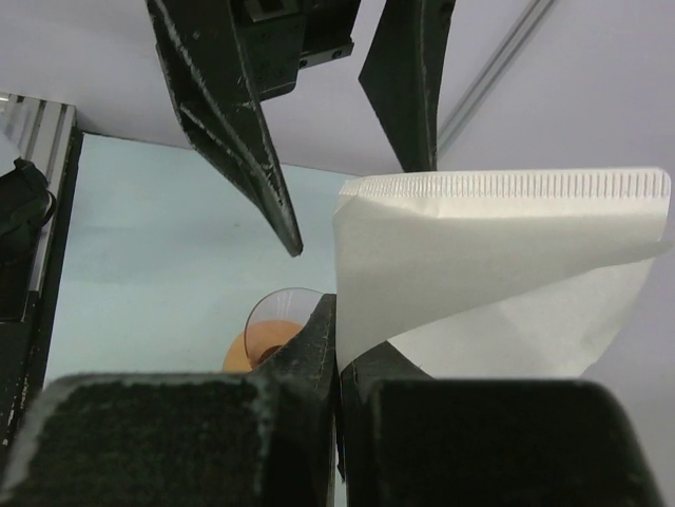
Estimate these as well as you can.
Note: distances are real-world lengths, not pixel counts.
What's the straight distance from point (487, 226) over to point (461, 259)? -> 1.3 cm
From the camera, how far is point (111, 318)? -> 51.8 cm
Estimate, in the real 3D scene, the distance from point (536, 19) to point (111, 318). -> 84.7 cm
In this picture, how far from the camera is point (487, 226)? -> 12.7 cm
